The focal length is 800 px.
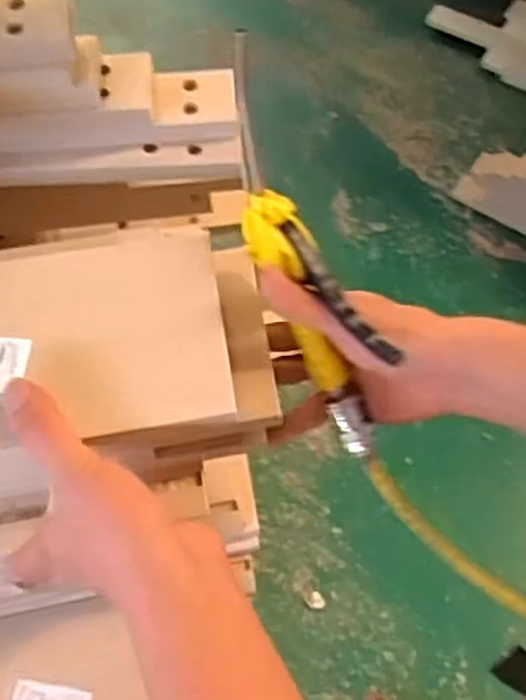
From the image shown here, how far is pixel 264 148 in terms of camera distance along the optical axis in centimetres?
181.9

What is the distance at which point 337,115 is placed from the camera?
1.919 meters

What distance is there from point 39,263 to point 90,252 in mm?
30

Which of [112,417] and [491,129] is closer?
[112,417]

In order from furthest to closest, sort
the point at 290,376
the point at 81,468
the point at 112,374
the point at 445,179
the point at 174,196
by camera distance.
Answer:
the point at 445,179, the point at 174,196, the point at 290,376, the point at 112,374, the point at 81,468

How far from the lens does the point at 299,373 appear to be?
0.556 metres

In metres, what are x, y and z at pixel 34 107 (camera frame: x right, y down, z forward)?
(-0.151, -0.162, 0.530)

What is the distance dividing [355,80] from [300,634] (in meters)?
1.288

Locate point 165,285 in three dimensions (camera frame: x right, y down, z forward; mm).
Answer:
(-57, -39, 476)

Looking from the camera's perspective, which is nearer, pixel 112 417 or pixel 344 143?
pixel 112 417

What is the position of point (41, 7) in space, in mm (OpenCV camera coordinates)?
(-140, -217, 500)

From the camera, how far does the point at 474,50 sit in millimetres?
1992

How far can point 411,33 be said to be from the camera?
2.048 meters

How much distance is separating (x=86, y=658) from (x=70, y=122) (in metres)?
0.416

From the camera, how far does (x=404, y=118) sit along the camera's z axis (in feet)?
6.309

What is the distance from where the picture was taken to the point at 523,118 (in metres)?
1.891

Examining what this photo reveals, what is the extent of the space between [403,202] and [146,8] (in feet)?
2.818

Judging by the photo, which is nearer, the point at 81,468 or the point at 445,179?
the point at 81,468

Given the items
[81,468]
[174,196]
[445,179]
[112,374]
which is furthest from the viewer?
[445,179]

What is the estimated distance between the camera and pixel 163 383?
0.455 m

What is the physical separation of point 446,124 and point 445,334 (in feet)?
5.159

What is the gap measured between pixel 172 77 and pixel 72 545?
32.9cm

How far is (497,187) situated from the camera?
1691 mm
